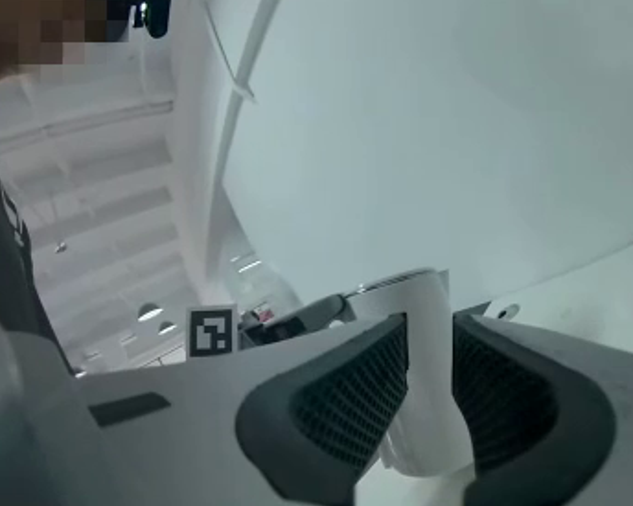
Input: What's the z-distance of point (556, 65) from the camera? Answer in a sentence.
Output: Point (556, 65) sits 29cm from the camera.
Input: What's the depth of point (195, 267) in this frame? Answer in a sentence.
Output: The camera is separated from point (195, 267) by 459cm.
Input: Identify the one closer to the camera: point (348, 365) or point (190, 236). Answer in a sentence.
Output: In the comparison between point (348, 365) and point (190, 236), the closer to the camera is point (348, 365).
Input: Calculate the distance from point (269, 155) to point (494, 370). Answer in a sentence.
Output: The distance of point (269, 155) from point (494, 370) is about 141cm.
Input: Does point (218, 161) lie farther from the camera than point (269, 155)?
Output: Yep
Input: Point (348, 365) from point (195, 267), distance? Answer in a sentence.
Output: A straight line from point (348, 365) to point (195, 267) would be 489cm long.
